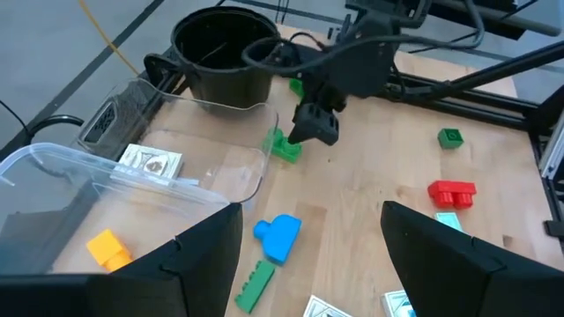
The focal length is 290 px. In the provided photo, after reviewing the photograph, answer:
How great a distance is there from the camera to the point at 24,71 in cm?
169.5

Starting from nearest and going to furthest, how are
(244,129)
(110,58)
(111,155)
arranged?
1. (111,155)
2. (244,129)
3. (110,58)

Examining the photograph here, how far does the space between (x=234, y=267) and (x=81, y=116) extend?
1835mm

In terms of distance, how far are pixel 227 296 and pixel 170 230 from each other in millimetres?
362

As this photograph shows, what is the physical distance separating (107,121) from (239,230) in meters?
0.410

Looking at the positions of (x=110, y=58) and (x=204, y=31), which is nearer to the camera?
(x=204, y=31)

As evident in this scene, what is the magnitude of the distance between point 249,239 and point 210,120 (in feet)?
0.775

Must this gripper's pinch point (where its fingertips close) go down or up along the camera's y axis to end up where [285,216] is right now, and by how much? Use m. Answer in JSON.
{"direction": "down", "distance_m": 0.059}

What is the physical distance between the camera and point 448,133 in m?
0.531

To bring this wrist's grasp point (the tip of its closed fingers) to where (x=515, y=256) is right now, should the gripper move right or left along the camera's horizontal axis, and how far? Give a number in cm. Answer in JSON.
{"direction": "right", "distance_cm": 4.1}

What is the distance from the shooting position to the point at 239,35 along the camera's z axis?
0.529m

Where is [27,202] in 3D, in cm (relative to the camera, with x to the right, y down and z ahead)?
(-29.5, 4.8, 32.4)

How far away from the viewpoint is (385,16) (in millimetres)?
279

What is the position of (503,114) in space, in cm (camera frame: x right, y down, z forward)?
(44.7, -9.5, 57.5)

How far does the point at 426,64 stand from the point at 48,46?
2.263 metres

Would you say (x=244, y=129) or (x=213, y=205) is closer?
(x=213, y=205)

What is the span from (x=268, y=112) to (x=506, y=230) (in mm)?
423

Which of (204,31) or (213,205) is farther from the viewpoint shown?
(204,31)

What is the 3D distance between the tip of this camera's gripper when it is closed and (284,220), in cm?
30.1

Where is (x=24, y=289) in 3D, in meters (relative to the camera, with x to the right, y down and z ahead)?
(-0.032, 0.016, 0.035)

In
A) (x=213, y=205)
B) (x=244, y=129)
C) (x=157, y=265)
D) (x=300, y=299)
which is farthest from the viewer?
(x=244, y=129)

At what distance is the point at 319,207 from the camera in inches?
17.82

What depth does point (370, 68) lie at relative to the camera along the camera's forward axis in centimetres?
28.1

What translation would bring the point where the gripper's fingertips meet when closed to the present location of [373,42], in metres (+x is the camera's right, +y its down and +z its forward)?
(0.073, -0.130, 0.156)

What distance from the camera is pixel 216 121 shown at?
1.724 feet

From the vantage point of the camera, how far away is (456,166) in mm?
514

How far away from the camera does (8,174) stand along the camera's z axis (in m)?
0.297
